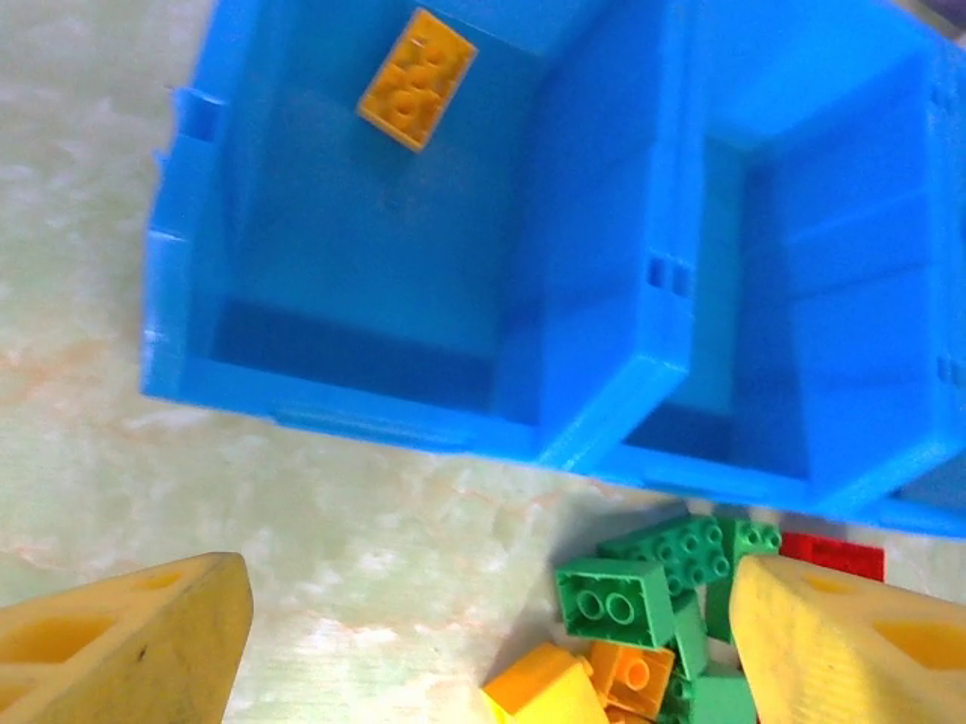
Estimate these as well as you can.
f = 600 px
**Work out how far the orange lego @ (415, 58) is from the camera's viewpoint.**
Roughly 27.8cm.

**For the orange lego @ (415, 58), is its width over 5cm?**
No.

